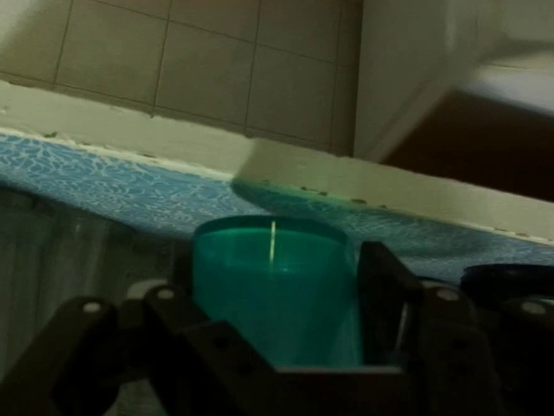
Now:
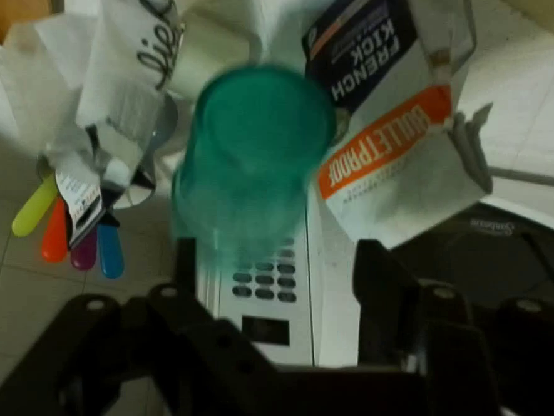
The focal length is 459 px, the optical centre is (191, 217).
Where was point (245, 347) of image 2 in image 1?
on the gripper
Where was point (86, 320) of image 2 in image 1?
on the gripper
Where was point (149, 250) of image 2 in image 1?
[326, 21]
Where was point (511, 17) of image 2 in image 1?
out of view
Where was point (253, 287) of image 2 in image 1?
out of view
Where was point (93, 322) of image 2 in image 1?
on the gripper
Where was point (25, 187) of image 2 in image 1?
out of view
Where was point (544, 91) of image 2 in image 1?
out of view
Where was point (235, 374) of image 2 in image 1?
on the gripper
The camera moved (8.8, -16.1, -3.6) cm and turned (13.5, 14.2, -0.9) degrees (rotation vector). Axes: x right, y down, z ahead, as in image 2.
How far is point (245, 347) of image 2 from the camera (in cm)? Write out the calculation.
Match in image 1: it moves with the camera, so can't triangulate
Depth by eye ≈ 9.4 cm
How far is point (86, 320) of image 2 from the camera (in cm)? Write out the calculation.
Match in image 1: it moves with the camera, so can't triangulate
Depth by eye ≈ 10.9 cm
